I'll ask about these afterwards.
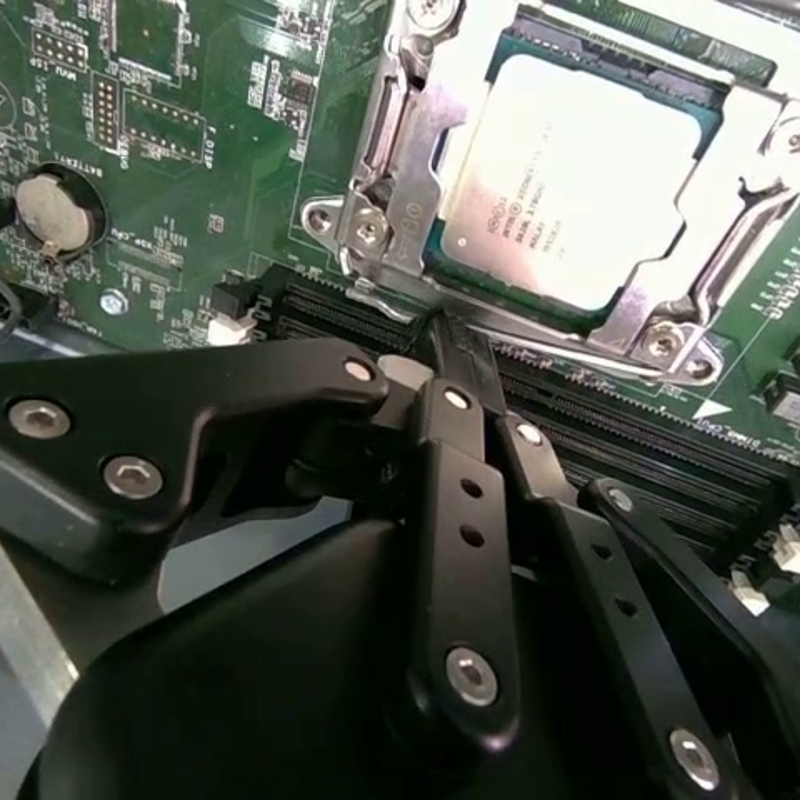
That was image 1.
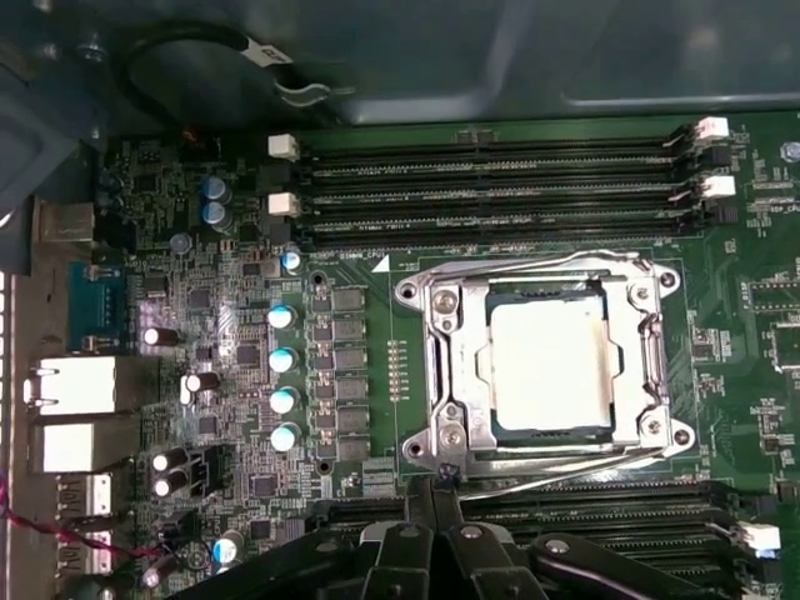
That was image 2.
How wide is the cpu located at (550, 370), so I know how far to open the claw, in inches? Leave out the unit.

1.6

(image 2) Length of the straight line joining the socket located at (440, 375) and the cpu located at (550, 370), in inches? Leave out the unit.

1.5

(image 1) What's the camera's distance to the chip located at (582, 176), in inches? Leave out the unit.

5.0

